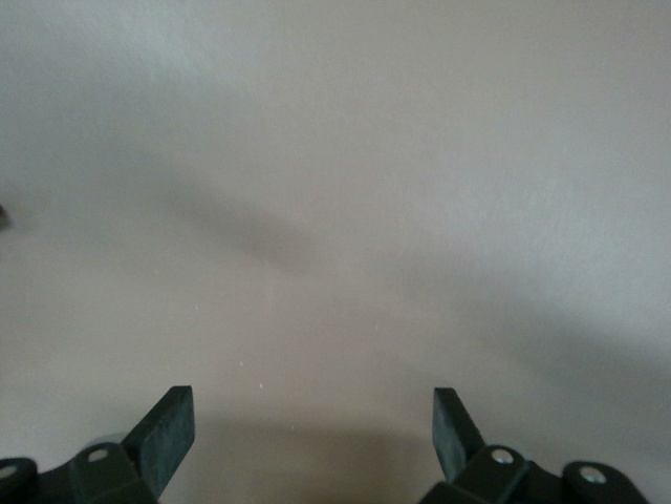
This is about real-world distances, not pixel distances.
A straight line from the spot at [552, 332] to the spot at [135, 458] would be 32.1cm long.
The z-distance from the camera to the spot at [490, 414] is 35.0cm.
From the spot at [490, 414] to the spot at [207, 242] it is 27.9cm.
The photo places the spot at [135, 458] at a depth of 11.2cm.
